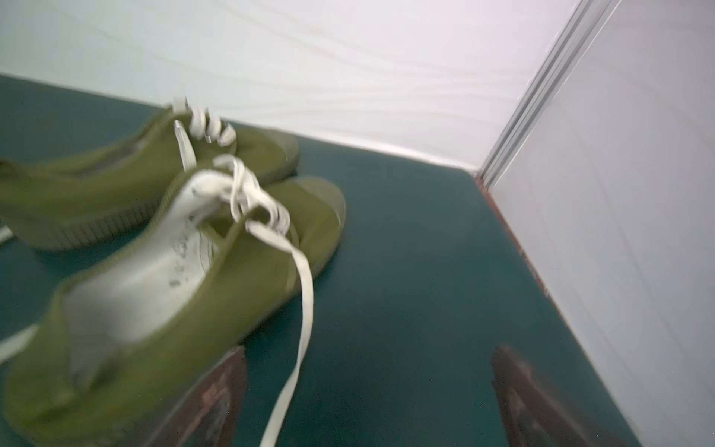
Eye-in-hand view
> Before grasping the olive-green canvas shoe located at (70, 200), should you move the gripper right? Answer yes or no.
No
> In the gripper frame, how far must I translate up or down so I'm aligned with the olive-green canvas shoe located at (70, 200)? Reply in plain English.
About 0.3 inches up.
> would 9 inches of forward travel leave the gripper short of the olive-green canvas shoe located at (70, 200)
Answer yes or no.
No
